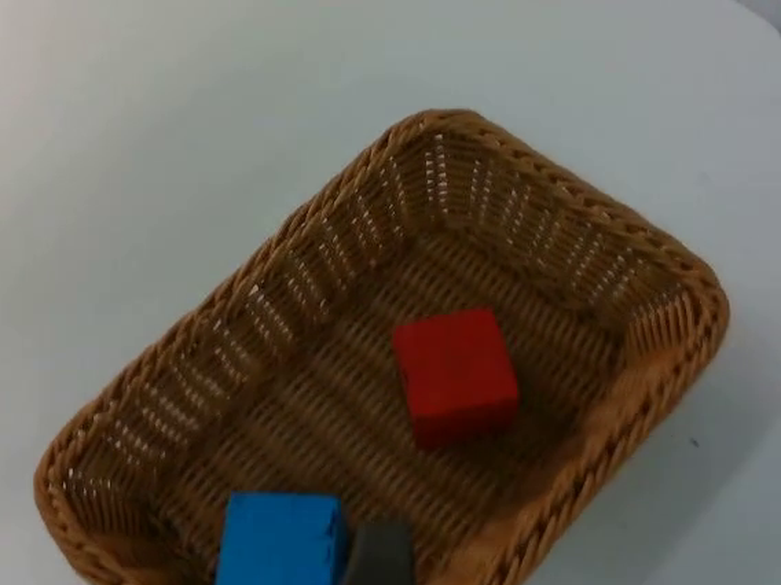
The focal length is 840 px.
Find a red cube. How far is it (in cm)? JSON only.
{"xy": [458, 374], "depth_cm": 37.8}
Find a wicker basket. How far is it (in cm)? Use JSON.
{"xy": [268, 390], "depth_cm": 44.0}
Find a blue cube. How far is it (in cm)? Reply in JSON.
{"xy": [283, 541], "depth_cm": 35.4}
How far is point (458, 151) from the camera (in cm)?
43.8
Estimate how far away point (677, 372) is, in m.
0.368
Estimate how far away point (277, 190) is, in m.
0.506
